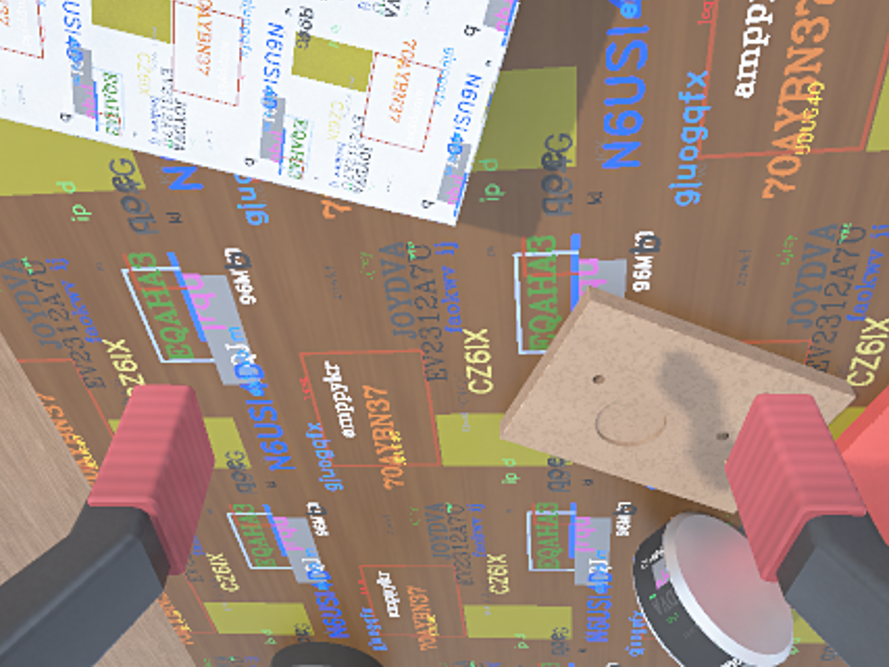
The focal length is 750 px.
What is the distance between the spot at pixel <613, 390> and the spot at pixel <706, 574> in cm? 11.7
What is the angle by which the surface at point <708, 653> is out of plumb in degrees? 68
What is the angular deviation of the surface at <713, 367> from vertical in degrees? 90
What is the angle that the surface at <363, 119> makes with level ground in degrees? 0
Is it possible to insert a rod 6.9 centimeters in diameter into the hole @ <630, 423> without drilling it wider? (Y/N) N
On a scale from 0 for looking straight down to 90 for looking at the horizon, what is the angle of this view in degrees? 41
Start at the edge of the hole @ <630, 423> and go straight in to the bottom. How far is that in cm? 0.3
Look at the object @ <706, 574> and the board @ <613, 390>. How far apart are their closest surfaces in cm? 1.2
